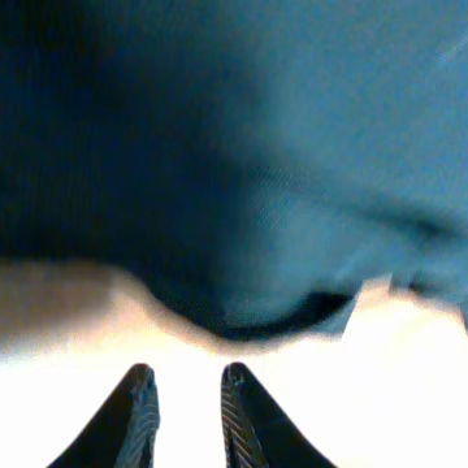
how far do the fingers have to go forward to get to the navy garment @ (207,182)
Measure in inches.
1.4 inches.
how far to strafe and how far to raise or lower to aim at the navy garment @ (207,182)
Measure in inches.
0.2 inches to the right / 1.4 inches up.
